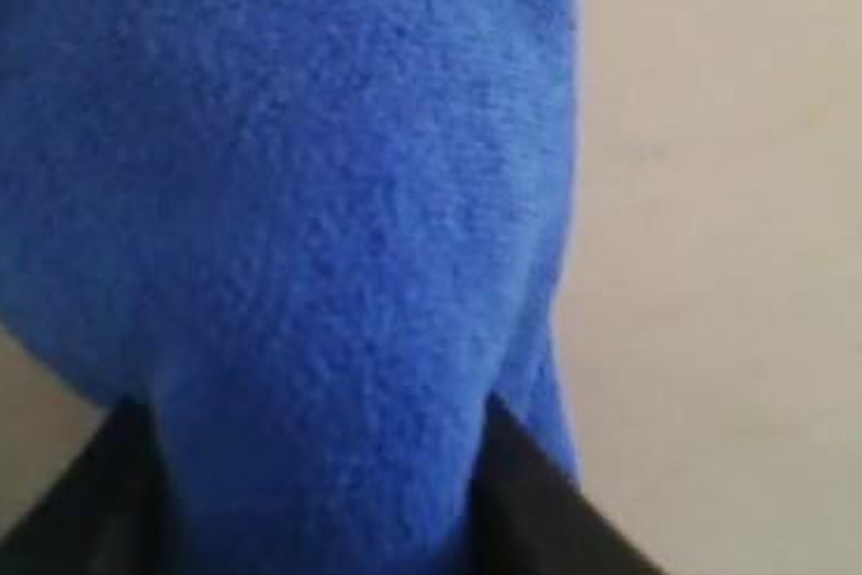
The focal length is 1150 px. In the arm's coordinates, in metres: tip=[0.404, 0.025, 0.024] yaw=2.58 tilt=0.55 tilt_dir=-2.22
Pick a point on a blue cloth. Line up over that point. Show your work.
Blue cloth: at (211, 52)
Going straight down, the gripper lands at: (313, 477)
Gap right in the picture ≈ -0.012 m
Gap up in the picture ≈ 0.035 m
Picture right, in the arm's axes = (cos(yaw), sin(yaw)) = (cos(2.58), sin(2.58)) = (-0.846, 0.533)
Picture up, in the arm's axes = (-sin(yaw), cos(yaw)) = (-0.533, -0.846)
Move = gap right · picture right + gap up · picture up = -0.012 · (-0.846, 0.533) + 0.035 · (-0.533, -0.846) = (-0.009, -0.036) m
Goal = tip + move = (0.404, 0.025) + (-0.009, -0.036) = (0.395, -0.011) m
Distance to move = √((-0.009)² + (-0.036)²) = 0.037 m
Lined up before the move (within 0.02 m)? 0.037 ≥ 0.02, so no
